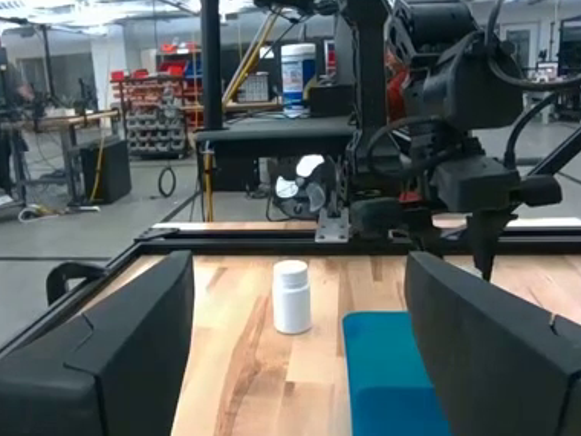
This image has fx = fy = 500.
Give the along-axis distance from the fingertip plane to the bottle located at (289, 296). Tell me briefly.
The bottle located at (289, 296) is 0.340 m ahead.
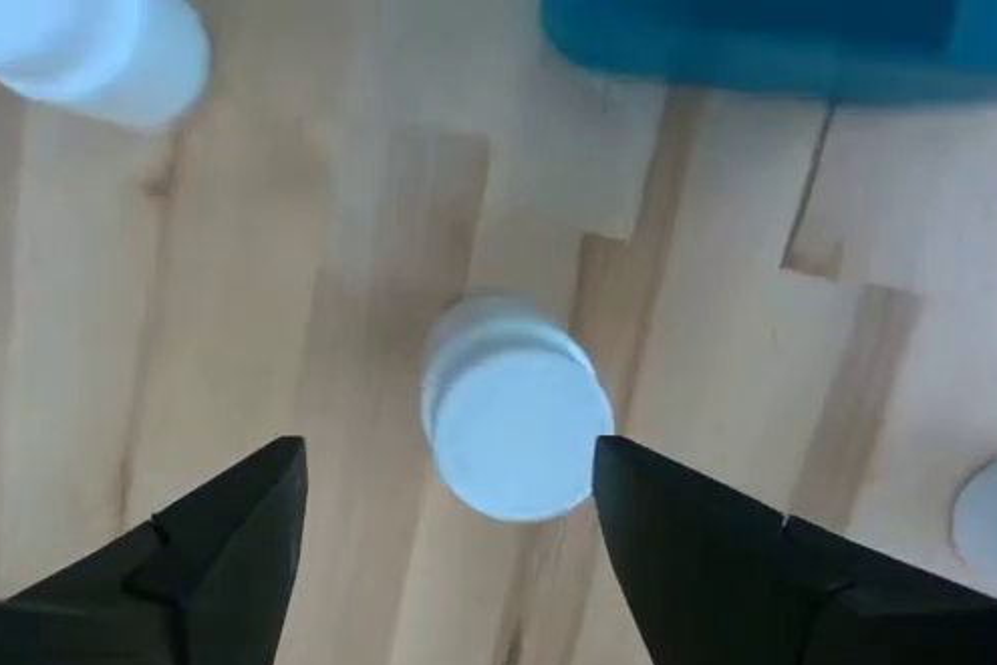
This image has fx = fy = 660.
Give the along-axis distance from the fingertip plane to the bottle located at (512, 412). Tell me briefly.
The bottle located at (512, 412) is 0.019 m ahead.
